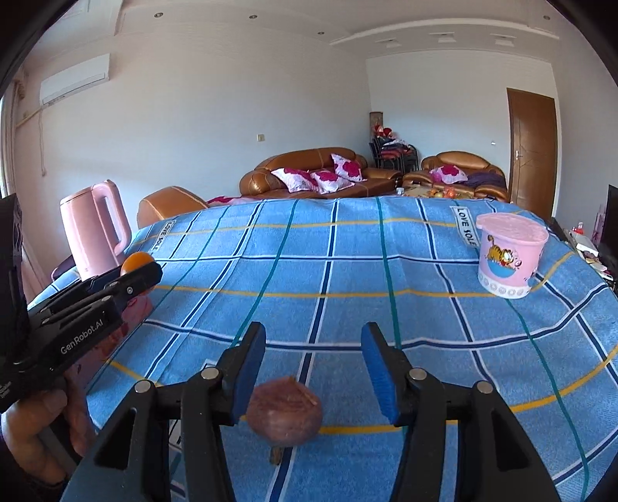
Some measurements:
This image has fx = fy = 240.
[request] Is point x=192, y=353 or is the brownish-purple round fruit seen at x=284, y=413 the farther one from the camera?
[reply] point x=192, y=353
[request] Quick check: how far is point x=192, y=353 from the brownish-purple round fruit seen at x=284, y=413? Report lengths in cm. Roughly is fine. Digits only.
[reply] 15
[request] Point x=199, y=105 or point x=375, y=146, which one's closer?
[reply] point x=199, y=105
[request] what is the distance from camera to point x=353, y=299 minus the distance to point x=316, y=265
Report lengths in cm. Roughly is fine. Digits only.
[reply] -7
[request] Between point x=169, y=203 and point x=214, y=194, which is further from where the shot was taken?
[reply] point x=214, y=194
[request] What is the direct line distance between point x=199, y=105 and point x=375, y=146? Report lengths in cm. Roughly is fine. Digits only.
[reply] 281
